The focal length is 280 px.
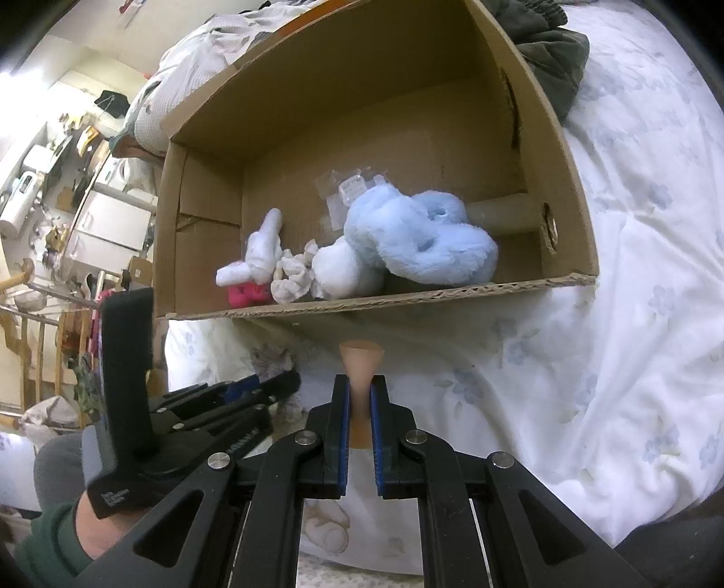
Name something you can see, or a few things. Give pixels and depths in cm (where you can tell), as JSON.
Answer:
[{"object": "tan soft sponge", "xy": [361, 362], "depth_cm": 12.0}, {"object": "white floral bed sheet", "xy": [634, 317]}, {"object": "box", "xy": [453, 290]}]

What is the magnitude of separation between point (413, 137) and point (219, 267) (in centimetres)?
21.7

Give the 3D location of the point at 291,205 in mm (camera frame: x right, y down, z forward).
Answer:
(-63, -100, 240)

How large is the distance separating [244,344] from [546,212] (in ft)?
0.86

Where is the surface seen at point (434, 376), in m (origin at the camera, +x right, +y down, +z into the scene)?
(0.046, 0.039, 0.165)

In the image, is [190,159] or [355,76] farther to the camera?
[190,159]

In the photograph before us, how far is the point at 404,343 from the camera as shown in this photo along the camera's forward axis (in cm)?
17.6

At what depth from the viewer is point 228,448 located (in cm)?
11.9

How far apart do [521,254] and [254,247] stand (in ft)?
0.63

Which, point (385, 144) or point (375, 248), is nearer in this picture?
point (375, 248)

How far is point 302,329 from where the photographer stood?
21.4 centimetres

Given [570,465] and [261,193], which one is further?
[261,193]

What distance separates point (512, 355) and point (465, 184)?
116mm

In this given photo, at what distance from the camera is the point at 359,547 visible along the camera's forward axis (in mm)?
158

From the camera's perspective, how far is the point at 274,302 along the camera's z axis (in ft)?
0.81

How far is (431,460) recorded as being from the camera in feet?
0.22

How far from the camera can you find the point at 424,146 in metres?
0.18

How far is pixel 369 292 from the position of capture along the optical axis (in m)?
0.16
